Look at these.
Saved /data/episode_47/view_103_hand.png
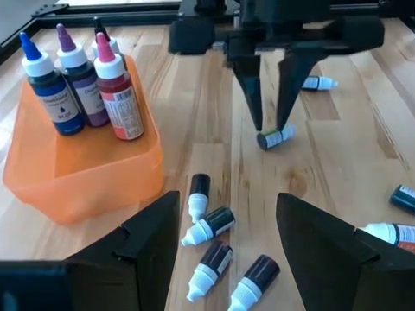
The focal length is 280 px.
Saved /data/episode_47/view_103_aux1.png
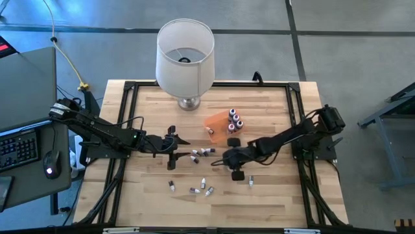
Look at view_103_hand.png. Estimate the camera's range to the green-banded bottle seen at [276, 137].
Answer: Roughly 31.2 cm.
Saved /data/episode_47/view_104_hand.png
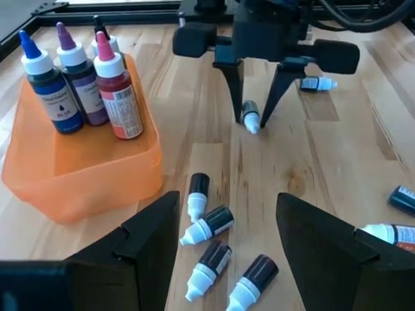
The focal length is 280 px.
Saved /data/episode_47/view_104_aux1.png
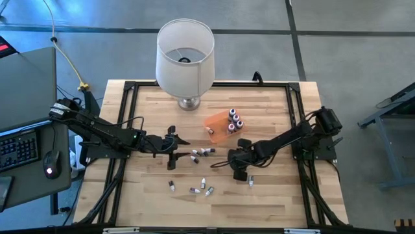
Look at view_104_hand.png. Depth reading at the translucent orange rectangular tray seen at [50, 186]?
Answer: It's roughly 21.9 cm from the lens.
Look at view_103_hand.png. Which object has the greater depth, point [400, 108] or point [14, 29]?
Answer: I'd go with point [14, 29].
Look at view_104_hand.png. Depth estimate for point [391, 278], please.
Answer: It's 5.1 cm away.
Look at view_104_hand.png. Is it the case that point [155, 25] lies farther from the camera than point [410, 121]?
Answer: Yes.
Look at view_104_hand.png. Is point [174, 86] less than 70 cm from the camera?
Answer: Yes.
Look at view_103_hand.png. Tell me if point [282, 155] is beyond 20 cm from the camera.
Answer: Yes.
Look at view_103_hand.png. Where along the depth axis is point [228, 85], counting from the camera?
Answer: Point [228, 85] sits about 41.5 cm away.
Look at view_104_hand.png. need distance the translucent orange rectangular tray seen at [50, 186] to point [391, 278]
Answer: Around 23.1 cm.
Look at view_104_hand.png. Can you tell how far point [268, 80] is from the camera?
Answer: Roughly 42.2 cm.
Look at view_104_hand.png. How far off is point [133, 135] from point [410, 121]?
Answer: It's about 33.9 cm.
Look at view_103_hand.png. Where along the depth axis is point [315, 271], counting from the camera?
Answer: Maybe 7.7 cm.
